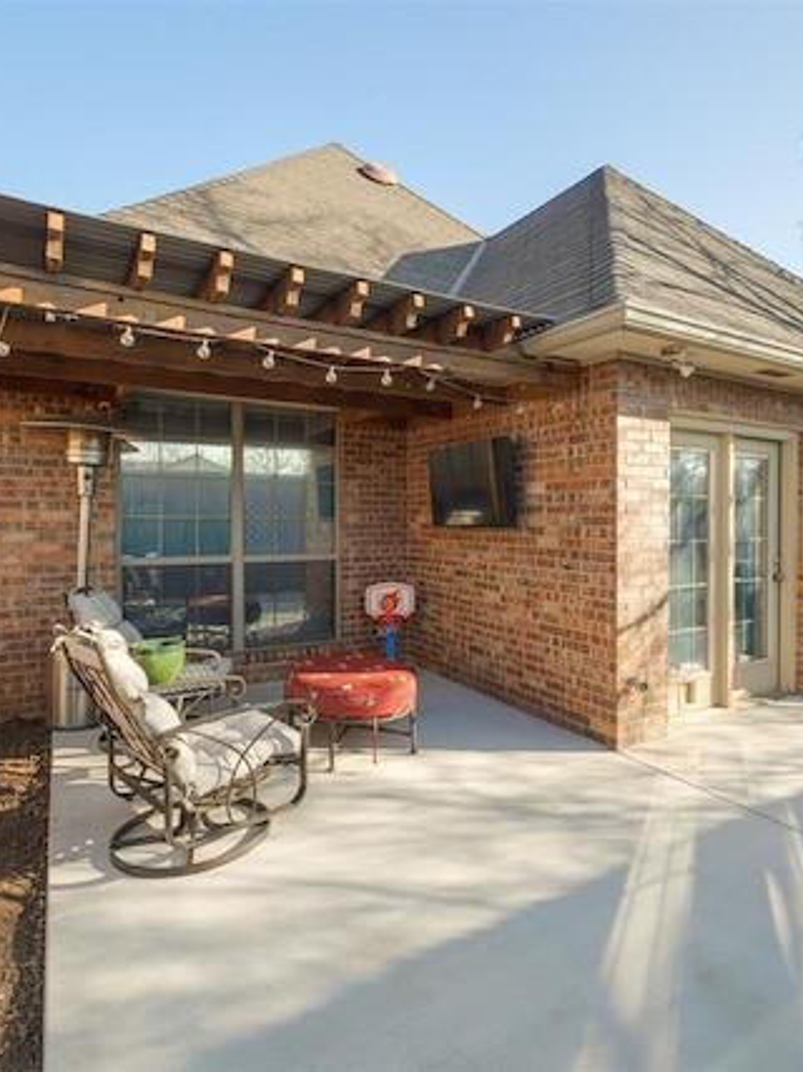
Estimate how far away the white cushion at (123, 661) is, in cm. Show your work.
Edge pixels: (106, 628), (138, 699)
Actual size ≈ 37.0 cm
Size in the image = √((138 − 106)² + (699 − 628)²) = 78 px
Focal length ≈ 650 px
Distance = focal length × actual size ÷ size in the image = 650 × 37.0 ÷ 78 = 308.3 cm
